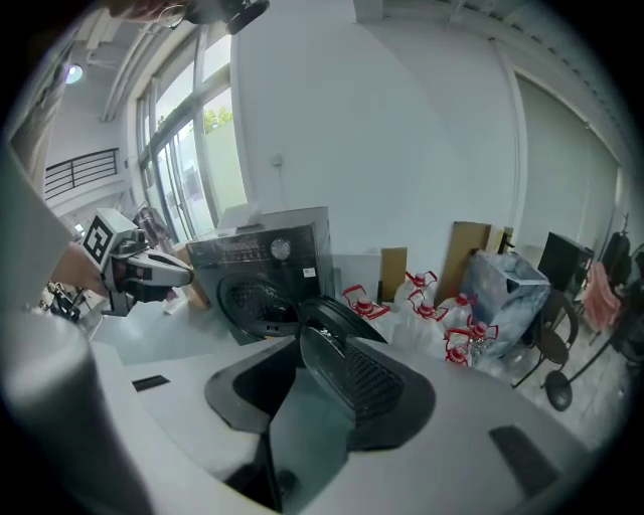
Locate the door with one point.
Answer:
[337,317]

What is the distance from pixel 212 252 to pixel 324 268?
0.45 m

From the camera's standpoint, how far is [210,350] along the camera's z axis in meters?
0.96

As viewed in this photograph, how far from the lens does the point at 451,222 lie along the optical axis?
931mm

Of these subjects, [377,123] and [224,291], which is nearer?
[224,291]

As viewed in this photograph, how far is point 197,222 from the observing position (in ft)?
6.83

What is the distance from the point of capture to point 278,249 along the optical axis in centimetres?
45.9

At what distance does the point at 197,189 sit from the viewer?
5.848ft

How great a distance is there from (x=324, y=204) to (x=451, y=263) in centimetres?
115.9

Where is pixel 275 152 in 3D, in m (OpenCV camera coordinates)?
(-0.362, -0.857, 1.056)

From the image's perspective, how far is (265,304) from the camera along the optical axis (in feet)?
2.31

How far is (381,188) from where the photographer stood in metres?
0.98

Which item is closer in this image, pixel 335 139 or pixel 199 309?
pixel 335 139

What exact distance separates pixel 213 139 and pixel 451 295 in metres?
3.17

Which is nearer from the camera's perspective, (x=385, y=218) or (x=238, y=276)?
(x=238, y=276)

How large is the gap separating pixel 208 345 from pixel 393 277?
164.6 cm

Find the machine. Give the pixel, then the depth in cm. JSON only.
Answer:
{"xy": [267, 263], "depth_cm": 49.9}

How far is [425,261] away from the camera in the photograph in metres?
1.11

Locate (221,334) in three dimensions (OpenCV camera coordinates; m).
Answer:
(-0.850, 0.658, 1.104)
